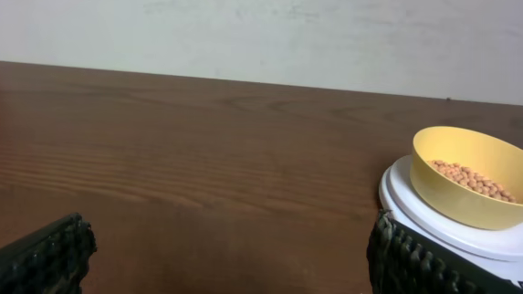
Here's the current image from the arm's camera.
finger alignment to the scale at pixel [491, 247] = 22.8 cm to the right, 13.4 cm down.
jaw tip to the bowl at pixel [455, 144] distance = 34.0 cm.
end effector approach distance the scale at pixel [491, 247] = 11.6 cm.
